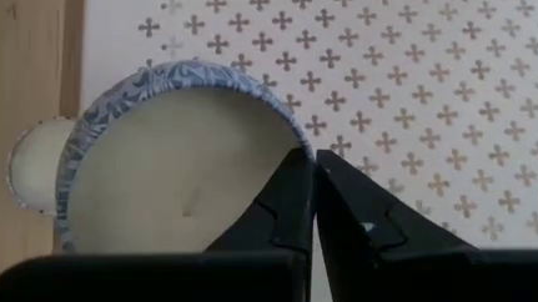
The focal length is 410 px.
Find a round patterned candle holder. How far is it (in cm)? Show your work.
Pixel: (176, 145)
Edges: (56, 223), (278, 100)
Span in pixels = sqrt((278 - 56)^2 + (223 - 100)^2) = 254 px
Physical span: about 6.3 cm
Depth = focal length * physical span / span in pixels = 410 * 6.3 / 254 = 10.2 cm
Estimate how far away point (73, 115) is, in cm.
28.6
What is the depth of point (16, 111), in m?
0.284
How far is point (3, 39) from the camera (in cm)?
29.6
